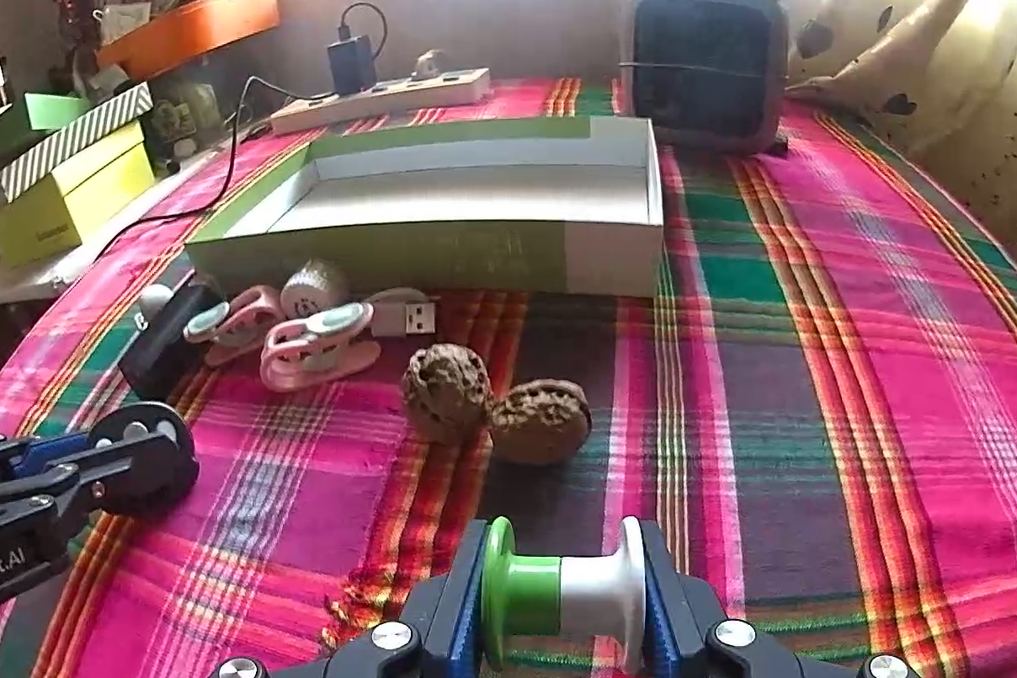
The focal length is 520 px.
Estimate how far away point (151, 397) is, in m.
0.18
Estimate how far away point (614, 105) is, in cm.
43.8
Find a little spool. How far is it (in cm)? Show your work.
Location: (529, 595)
Edge pixels: (481, 595), (644, 595)
Size in pixels = 644 - 481 = 163 px
True size ~ 3.0 cm
Depth = focal length * true size / size in pixels = 520 * 3.0 / 163 = 9.6 cm
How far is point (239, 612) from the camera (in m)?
0.12
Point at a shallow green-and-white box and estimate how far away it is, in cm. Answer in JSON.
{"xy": [492, 204], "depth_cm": 27.6}
